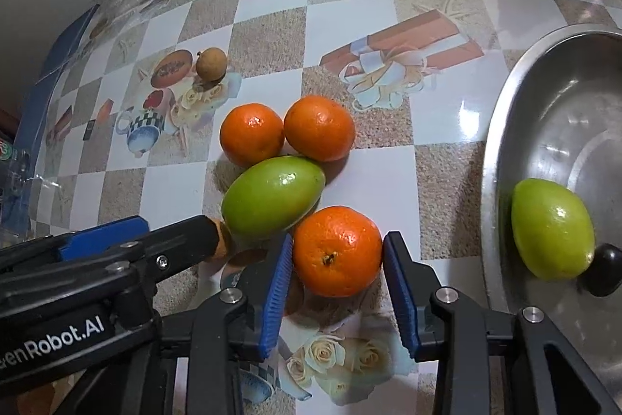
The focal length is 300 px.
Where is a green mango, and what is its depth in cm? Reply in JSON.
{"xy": [275, 192], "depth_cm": 13.6}
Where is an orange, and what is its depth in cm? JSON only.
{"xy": [337, 245], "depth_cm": 11.1}
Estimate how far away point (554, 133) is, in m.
0.14
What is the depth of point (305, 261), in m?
0.11
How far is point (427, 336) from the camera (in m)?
0.07
